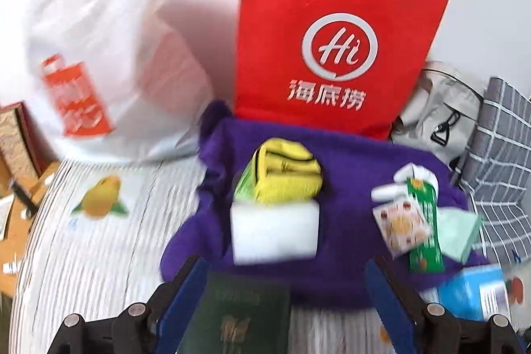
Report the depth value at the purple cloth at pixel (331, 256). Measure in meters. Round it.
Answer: 0.26 m
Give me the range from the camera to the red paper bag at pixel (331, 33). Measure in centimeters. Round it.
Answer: 22 cm
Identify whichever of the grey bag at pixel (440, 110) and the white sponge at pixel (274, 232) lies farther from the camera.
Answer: the grey bag
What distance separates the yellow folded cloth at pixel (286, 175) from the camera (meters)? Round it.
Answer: 0.23 m
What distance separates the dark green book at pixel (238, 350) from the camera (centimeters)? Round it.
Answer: 14 cm
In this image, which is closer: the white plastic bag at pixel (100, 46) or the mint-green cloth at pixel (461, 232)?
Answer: the white plastic bag
